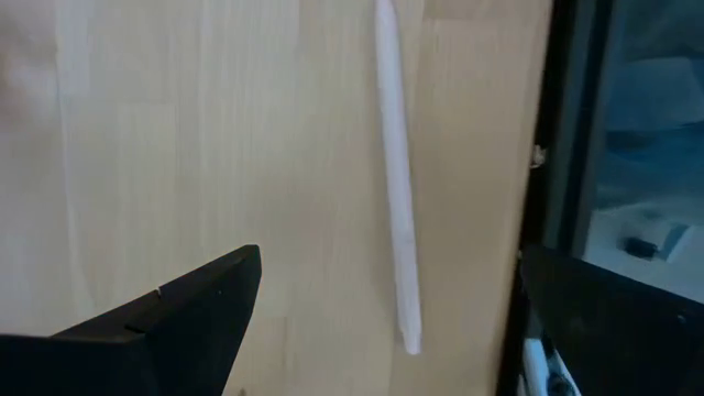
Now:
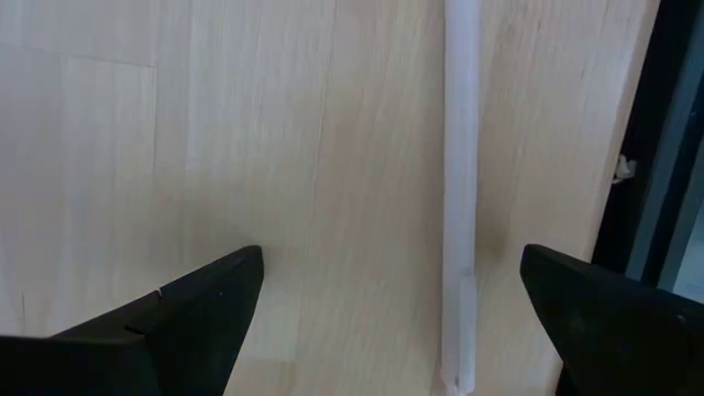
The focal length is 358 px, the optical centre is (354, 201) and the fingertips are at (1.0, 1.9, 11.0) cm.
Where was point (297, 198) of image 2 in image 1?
[280, 200]
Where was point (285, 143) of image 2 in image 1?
[269, 160]
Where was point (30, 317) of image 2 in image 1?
[98, 293]
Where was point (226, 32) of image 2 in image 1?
[223, 84]
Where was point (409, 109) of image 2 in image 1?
[356, 127]
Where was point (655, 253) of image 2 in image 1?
[567, 224]
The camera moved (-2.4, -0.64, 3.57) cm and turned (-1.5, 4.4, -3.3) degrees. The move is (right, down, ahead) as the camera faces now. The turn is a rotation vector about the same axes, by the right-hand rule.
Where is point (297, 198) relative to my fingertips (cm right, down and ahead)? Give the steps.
Same point in image 1: (280, 200)
Lens distortion: small
With the camera's turn undone = (280, 200) rotated by (1.5, -4.4, 3.3) degrees = (251, 185)
Disparity in x = 251 − 297 = -46 px
Pixels from centre = 251 − 354 = -103 px
Depth = (focal length × move right − pixels from centre × move ahead) ÷ disparity = (358 × (-2.4) − (-103) × 3.57) ÷ (-46) = (-859.2 − (-367.71)) ÷ (-46) = -491.49 ÷ (-46) = 10.7 cm
Right of the camera = (x − centre x) × depth ÷ focal length = (297 − 354) × 10.7 ÷ 358 = -1.7 cm
Down from the camera = (y − centre y) × depth ÷ focal length = (198 − 201) × 10.7 ÷ 358 = -0.1 cm
From the fingertips = (right, down, depth) − fingertips = (-1.7, -0.1, 10.7) − (1.0, 1.9, 11.0) = (-2.7, -2.0, -0.3) cm
Between the fingers? no
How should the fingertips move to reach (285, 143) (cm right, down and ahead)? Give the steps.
Same point in image 1: (269, 160)
Lens distortion: small
With the camera's turn undone = (269, 160) rotated by (1.5, -4.4, 3.3) degrees = (242, 144)
Disparity in x = 242 − 285 = -43 px
Pixels from centre = 242 − 354 = -112 px
Depth = (focal length × move right − pixels from centre × move ahead) ÷ disparity = (358 × (-2.4) − (-112) × 3.57) ÷ (-43) = (-859.2 − (-399.84)) ÷ (-43) = -459.36 ÷ (-43) = 10.7 cm
Right of the camera = (x − centre x) × depth ÷ focal length = (285 − 354) × 10.7 ÷ 358 = -2.1 cm
Down from the camera = (y − centre y) × depth ÷ focal length = (143 − 201) × 10.7 ÷ 358 = -1.7 cm
From the fingertips = (right, down, depth) − fingertips = (-2.1, -1.7, 10.7) − (1.0, 1.9, 11.0) = (-3.1, -3.6, -0.3) cm
Between the fingers? no
